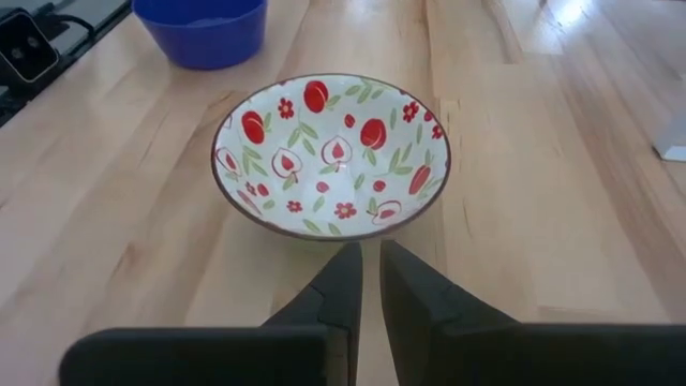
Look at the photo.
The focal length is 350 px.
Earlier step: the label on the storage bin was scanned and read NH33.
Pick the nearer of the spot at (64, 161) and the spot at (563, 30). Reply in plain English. I'd say the spot at (64, 161).
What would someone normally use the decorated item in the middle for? Holding or serving food
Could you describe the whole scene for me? A white bowl decorated with red fruit, flowers and green leaves sits on a light wooden surface, with dark gripper fingers in front of it. A blue container stands behind it to the left, and some dark equipment is at the upper left edge. Part of a pale object shows at the right edge.
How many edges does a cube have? Twelve edges
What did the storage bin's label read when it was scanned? The storage bin's label read NH33.
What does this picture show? It shows a gripper's dark fingers in front of a fruit-patterned bowl on a wooden surface, with a blue container behind.
